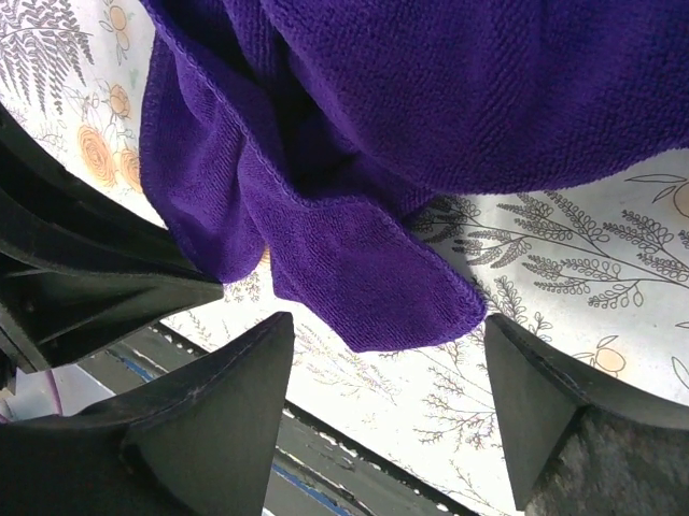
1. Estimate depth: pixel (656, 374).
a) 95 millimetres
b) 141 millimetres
b)
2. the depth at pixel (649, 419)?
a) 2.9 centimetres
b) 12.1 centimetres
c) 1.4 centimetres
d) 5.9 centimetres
d)
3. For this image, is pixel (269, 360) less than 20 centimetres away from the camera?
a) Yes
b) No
a)
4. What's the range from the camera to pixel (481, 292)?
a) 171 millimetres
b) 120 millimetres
a)
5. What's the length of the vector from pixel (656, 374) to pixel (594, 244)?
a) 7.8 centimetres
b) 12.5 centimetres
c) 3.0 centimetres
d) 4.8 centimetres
d)
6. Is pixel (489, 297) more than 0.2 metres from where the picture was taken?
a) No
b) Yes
a)
